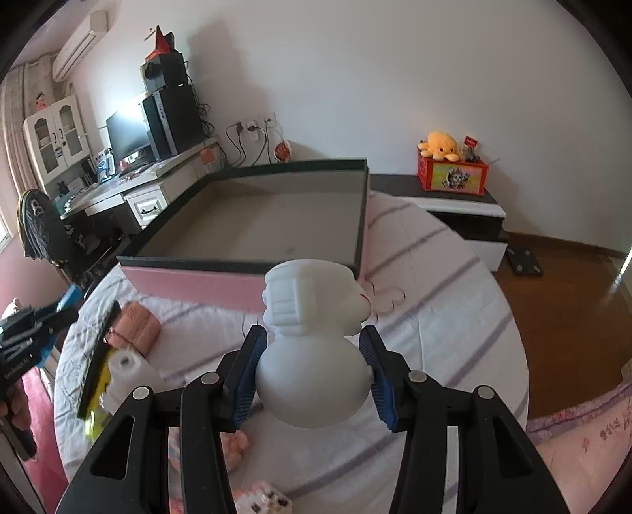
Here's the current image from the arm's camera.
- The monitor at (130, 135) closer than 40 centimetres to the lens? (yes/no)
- No.
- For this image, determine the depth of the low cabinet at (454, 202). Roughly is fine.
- About 89 centimetres.
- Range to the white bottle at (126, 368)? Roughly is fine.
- Close to 12 centimetres.
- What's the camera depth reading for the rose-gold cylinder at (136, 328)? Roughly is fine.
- It's about 18 centimetres away.
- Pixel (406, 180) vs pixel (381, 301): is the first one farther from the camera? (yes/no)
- Yes.
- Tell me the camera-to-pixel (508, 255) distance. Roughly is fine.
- About 112 centimetres.
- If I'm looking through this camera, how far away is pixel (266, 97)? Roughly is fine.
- Roughly 100 centimetres.
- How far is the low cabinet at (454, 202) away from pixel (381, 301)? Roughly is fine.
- About 95 centimetres.
